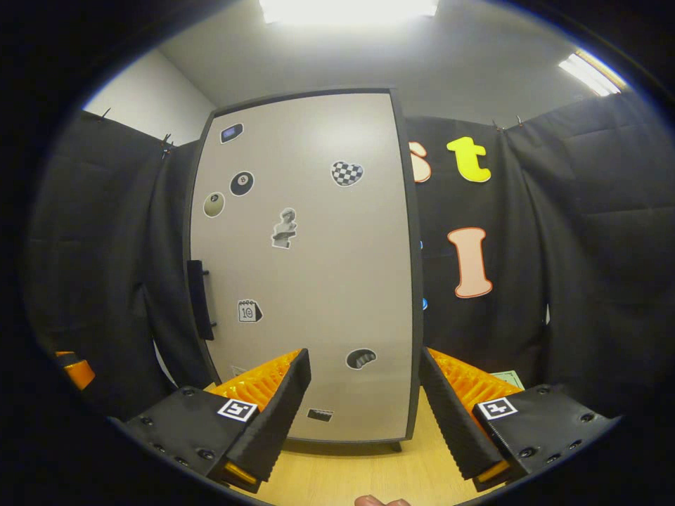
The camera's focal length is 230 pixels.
So how far away from us is the cabinet door at x=306, y=281 in this picture in meters? Roughly is fine.
Answer: 0.32m
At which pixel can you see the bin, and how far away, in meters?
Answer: I can't tell, because I don't see any bin.
